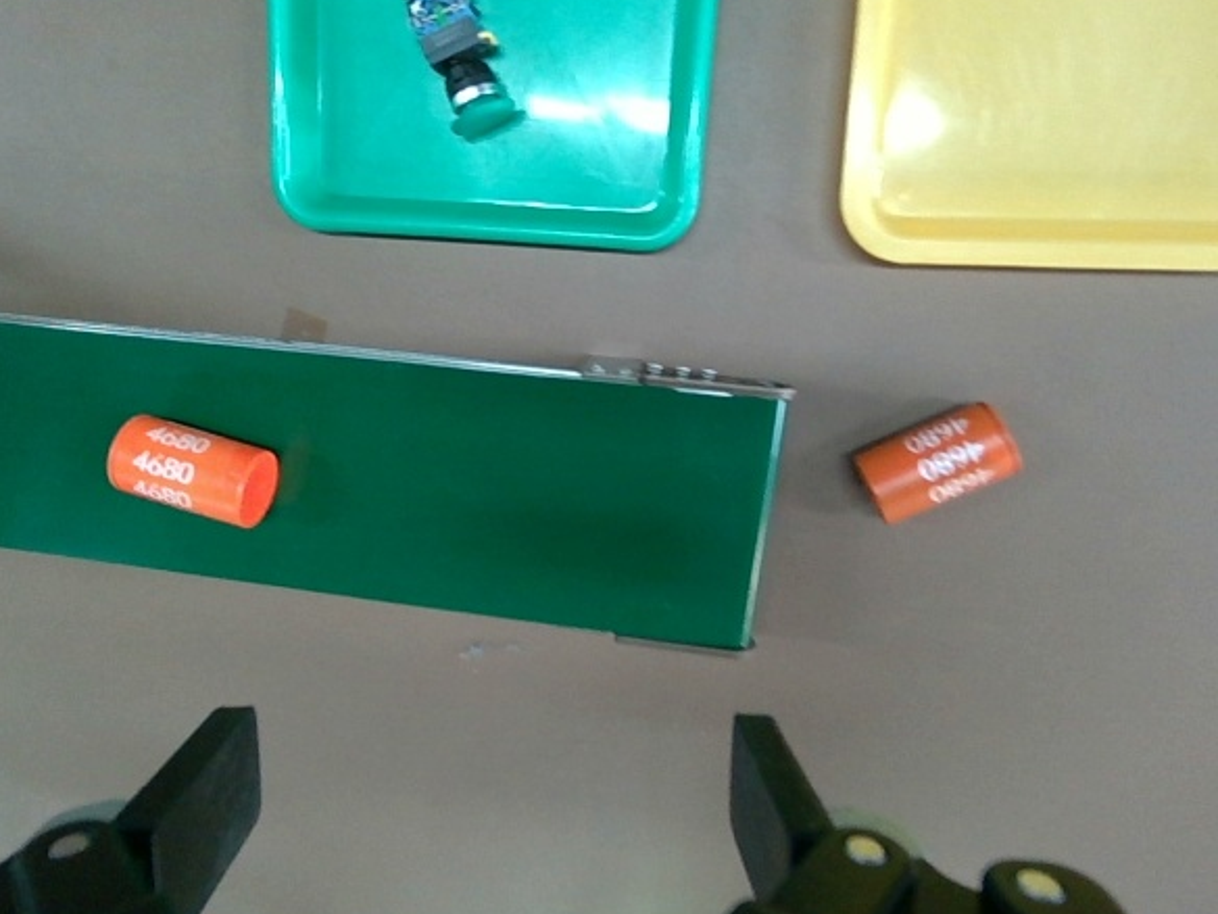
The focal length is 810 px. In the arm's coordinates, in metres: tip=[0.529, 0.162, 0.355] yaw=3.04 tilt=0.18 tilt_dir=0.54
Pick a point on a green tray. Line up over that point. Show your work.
Green tray: at (603, 23)
Going straight down, the gripper lands at: (609, 429)
Gap right in the image ≈ -0.009 m
Gap up in the image ≈ 0.223 m
Image right, in the arm's axes = (cos(yaw), sin(yaw)) = (cos(3.04), sin(3.04)) = (-0.995, 0.101)
Image up, in the arm's axes = (-sin(yaw), cos(yaw)) = (-0.101, -0.995)
Move = gap right × image right + gap up × image up = -0.009 × (-0.995, 0.101) + 0.223 × (-0.101, -0.995) = (-0.014, -0.223) m
Target = tip + move = (0.529, 0.162) + (-0.014, -0.223) = (0.515, -0.061) m
Length of the move = √((-0.014)² + (-0.223)²) = 0.223 m
Lined up before the move (within 0.02 m)? 0.223 ≥ 0.02, so no
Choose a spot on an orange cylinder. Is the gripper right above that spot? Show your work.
Orange cylinder: at (178, 466)
Going straight down, the gripper lands at: (609, 429)
Gap right in the image ≈ -0.245 m
Gap up in the image ≈ -0.021 m
Image right, in the arm's axes = (cos(yaw), sin(yaw)) = (cos(3.04), sin(3.04)) = (-0.995, 0.101)
Image up, in the arm's axes = (-sin(yaw), cos(yaw)) = (-0.101, -0.995)
Move = gap right × image right + gap up × image up = -0.245 × (-0.995, 0.101) + (-0.021) × (-0.101, -0.995) = (0.246, -0.004) m
Target = tip + move = (0.529, 0.162) + (0.246, -0.004) = (0.775, 0.158) m
Length of the move = √(0.246² + (-0.004)²) = 0.246 m
Lined up (within 0.02 m)? 0.246 ≥ 0.02, so no
